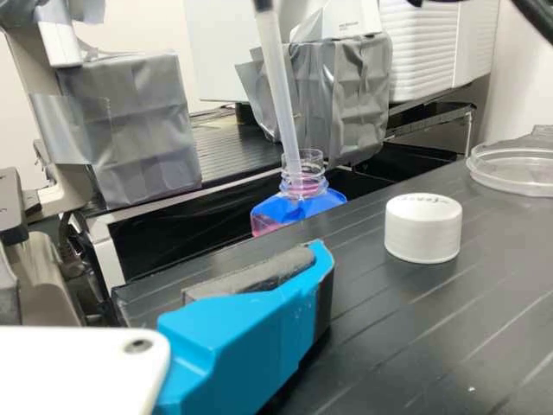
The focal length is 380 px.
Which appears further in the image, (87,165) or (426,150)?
(426,150)

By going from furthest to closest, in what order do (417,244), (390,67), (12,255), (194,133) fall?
(194,133) → (390,67) → (12,255) → (417,244)

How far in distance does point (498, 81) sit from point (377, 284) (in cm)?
61.7

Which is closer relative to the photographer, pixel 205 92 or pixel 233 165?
pixel 233 165

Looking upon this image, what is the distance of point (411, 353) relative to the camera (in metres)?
0.144

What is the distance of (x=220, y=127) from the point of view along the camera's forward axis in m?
0.639

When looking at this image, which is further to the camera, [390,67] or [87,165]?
[390,67]

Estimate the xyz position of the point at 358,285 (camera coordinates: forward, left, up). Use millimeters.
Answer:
(188, -41, -39)

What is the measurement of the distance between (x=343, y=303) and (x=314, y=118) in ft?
0.858

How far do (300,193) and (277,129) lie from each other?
198mm

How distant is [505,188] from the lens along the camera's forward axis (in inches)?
10.89

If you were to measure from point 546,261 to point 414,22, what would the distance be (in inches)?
12.03

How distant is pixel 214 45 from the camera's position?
1.940 feet

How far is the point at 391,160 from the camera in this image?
0.753m

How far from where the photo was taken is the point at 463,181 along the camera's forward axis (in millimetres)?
305

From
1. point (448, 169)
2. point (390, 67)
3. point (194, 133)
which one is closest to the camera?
point (448, 169)

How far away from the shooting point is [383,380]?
0.134 metres

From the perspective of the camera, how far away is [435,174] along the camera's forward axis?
1.078ft

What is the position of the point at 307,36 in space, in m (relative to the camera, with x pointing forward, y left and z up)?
(0.414, -0.033, 0.186)

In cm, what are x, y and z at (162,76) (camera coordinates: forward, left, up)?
(30.7, 9.3, 10.6)

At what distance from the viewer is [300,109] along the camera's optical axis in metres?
0.410

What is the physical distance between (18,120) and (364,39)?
32.96 inches

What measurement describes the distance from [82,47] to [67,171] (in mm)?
99
